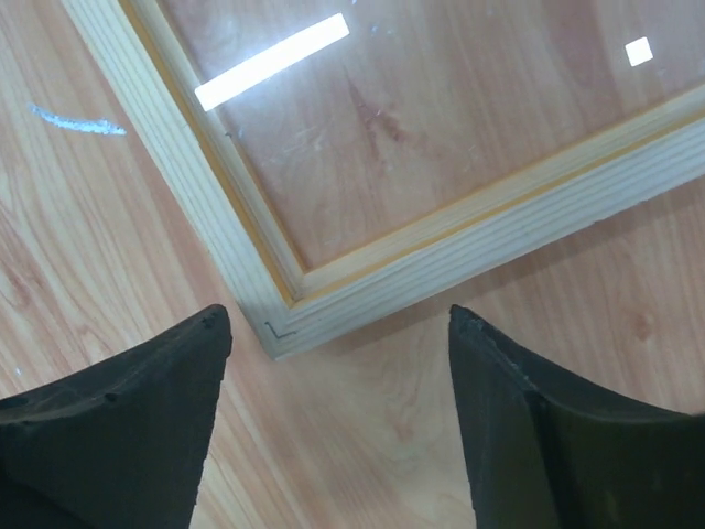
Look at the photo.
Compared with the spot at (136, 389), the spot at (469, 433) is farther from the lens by 0.029 meters.
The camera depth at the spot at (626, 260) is 0.151 meters.
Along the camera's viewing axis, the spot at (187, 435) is 0.114 meters out.
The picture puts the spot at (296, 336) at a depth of 0.148 meters.
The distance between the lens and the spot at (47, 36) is 0.149 meters.
